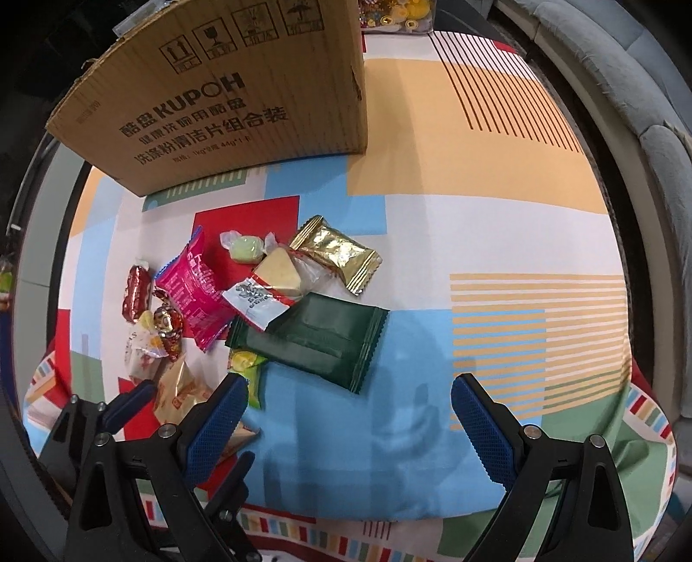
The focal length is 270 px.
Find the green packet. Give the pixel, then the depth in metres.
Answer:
(311, 337), 0.155 metres

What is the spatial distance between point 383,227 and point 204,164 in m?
0.151

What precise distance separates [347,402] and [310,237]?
10.9cm

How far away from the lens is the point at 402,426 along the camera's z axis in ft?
0.507

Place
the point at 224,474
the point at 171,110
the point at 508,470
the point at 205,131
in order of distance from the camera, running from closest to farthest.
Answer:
1. the point at 508,470
2. the point at 171,110
3. the point at 205,131
4. the point at 224,474

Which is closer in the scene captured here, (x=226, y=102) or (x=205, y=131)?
(x=226, y=102)

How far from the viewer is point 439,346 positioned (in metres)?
0.159

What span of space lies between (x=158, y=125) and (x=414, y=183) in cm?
18.5

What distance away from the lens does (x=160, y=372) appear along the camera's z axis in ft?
0.562

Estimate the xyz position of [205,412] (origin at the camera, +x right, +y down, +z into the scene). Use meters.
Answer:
(-0.050, 0.040, 0.077)

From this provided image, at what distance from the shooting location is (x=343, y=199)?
0.179 m

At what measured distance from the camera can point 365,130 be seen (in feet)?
0.510

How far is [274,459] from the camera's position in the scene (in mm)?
159

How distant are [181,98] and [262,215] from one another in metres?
0.107

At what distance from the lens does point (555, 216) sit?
161mm

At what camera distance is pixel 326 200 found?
0.593ft

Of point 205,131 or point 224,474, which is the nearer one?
point 205,131

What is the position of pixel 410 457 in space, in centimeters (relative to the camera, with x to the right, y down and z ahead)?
(4.0, 10.6, 15.0)
